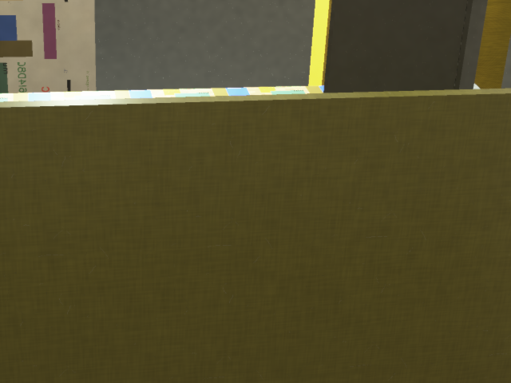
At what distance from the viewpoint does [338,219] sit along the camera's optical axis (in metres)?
1.544

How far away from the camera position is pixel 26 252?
4.800ft

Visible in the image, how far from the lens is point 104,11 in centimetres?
577.2

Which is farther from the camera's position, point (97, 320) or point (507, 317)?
point (507, 317)

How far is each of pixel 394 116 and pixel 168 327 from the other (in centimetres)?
47.3

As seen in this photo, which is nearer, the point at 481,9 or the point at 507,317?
the point at 507,317

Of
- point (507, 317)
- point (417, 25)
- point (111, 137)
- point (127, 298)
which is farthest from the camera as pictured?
point (417, 25)

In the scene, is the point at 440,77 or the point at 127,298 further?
the point at 440,77

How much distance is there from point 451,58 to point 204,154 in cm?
59.9

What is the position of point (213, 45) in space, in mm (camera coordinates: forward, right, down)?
(5359, -220, -765)

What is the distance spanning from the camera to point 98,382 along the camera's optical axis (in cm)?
159.5

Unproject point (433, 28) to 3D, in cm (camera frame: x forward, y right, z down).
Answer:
(181.9, 31.7, -29.1)

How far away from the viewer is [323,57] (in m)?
3.547

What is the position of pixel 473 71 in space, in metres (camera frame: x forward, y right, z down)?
(1.952, 0.416, -0.230)

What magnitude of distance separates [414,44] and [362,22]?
10.5 centimetres

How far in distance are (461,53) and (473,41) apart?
2.98 inches

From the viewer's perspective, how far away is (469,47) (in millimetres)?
1848

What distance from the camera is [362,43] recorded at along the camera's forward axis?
188.5 cm

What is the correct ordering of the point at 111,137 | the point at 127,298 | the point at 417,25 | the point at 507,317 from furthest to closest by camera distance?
the point at 417,25 > the point at 507,317 > the point at 127,298 > the point at 111,137

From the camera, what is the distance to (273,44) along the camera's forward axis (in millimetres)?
5433

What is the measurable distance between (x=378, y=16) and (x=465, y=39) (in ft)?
0.533

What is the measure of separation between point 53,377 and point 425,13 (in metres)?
0.895

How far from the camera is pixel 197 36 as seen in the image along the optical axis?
17.982ft
